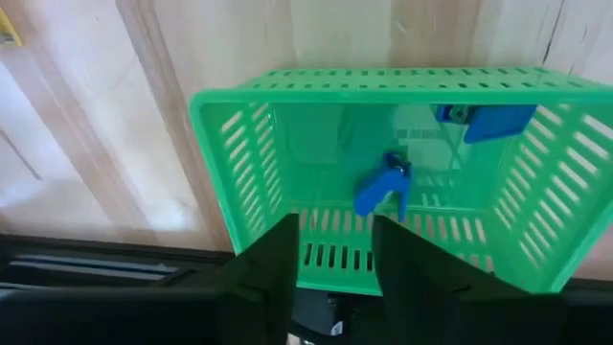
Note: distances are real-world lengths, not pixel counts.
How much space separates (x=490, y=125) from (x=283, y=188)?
0.381ft

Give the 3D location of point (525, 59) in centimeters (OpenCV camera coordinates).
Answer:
(9.4, -4.9, 13.2)

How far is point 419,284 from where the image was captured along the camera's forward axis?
0.229 ft

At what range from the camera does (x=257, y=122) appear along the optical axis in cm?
15.2

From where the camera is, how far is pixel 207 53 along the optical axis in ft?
0.500

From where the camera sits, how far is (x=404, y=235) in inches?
3.38

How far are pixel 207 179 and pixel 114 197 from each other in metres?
0.085

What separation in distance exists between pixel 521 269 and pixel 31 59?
0.916 ft

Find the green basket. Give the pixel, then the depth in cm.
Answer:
(230, 152), 13.3 cm

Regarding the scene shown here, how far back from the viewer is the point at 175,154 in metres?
0.196

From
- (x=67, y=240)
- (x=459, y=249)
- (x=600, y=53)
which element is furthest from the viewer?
(x=67, y=240)

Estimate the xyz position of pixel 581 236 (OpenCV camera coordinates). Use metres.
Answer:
(0.105, 0.024, 0.118)

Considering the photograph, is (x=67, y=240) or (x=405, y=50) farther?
(x=67, y=240)

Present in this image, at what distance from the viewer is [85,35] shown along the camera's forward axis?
157 millimetres

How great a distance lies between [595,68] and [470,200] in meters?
0.083

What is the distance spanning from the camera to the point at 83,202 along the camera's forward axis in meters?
0.241

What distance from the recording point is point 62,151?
0.692ft

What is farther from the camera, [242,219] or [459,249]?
[459,249]
